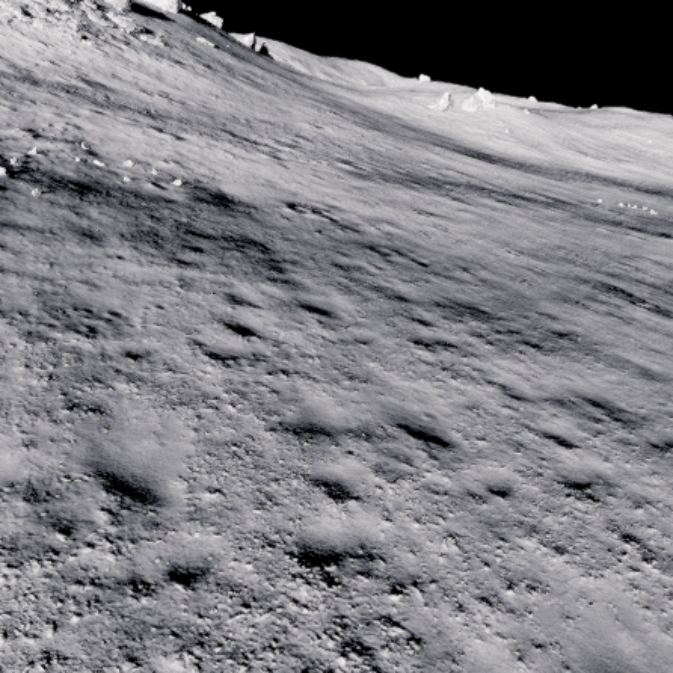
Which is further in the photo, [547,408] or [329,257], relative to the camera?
[329,257]

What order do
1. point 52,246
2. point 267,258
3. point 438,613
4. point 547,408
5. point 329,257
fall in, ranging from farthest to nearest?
point 329,257
point 267,258
point 52,246
point 547,408
point 438,613

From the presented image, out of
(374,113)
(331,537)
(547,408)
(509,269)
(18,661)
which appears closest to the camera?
(18,661)

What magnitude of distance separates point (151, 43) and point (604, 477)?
5113 centimetres

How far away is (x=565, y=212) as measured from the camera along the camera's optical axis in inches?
1091

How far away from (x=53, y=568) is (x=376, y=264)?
35.9 feet

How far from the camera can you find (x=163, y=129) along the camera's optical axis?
83.3 ft

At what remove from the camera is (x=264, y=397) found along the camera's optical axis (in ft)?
24.0

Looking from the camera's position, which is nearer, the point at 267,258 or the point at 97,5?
the point at 267,258

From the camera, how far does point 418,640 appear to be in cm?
429

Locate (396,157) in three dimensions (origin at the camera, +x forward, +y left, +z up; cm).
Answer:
(3277, -393, 1150)

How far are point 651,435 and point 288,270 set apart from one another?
8.46 metres

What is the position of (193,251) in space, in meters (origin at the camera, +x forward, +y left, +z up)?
(12.10, 3.45, 2.01)

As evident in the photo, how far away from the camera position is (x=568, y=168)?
193 ft

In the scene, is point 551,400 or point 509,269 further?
point 509,269

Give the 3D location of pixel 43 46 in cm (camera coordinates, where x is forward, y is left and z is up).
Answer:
(3438, 1923, 1886)

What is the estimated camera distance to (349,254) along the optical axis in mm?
14158

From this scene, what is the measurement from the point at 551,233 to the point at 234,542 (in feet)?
69.6

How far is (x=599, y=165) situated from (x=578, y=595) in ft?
240

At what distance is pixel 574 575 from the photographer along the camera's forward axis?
5285 mm

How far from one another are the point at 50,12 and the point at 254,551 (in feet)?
162

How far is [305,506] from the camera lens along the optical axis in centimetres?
554

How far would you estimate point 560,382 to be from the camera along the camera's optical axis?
9.50 metres
